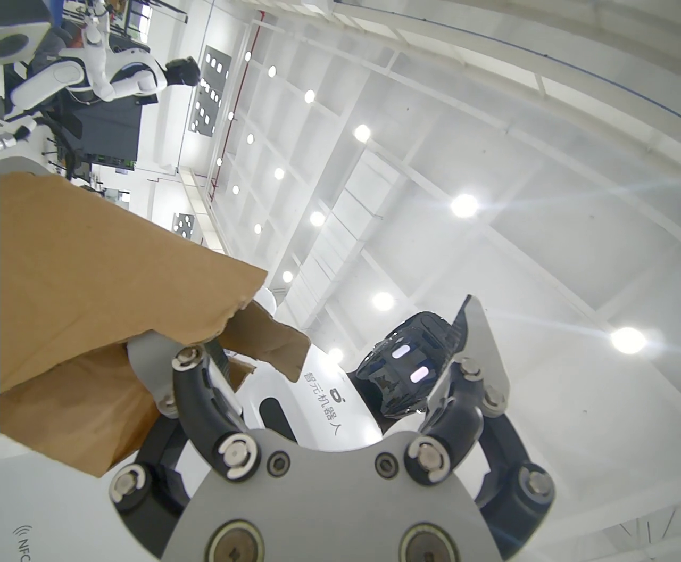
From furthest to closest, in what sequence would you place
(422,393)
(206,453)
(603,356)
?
(603,356) → (422,393) → (206,453)

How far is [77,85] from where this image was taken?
146.1 cm

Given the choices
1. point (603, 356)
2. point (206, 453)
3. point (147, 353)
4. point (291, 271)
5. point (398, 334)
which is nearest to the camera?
point (206, 453)

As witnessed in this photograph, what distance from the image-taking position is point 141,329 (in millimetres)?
87

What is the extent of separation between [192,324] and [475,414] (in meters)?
0.095

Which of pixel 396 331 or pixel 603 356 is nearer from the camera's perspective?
pixel 396 331

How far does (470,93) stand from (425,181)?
1458 mm

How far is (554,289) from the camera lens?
2669 millimetres

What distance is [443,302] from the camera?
3768 millimetres

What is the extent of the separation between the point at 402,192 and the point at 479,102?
1.724 m

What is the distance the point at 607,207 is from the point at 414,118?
331.3cm

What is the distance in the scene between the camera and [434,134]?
166.21 inches

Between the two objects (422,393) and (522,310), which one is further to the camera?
(522,310)

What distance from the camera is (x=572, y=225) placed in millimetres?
2610

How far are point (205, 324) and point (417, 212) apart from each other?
4.752 m

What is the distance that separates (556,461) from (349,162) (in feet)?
18.965

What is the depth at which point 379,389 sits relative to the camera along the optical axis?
0.488 meters

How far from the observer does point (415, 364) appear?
1.579 feet

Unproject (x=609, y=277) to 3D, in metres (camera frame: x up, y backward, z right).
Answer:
(0.101, -2.268, 2.679)

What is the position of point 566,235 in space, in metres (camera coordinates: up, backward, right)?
(0.573, -2.641, 2.566)

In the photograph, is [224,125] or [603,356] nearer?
[603,356]

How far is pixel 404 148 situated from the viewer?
15.102 ft

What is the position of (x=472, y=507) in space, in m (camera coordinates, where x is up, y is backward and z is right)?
(-0.046, -0.050, 0.029)
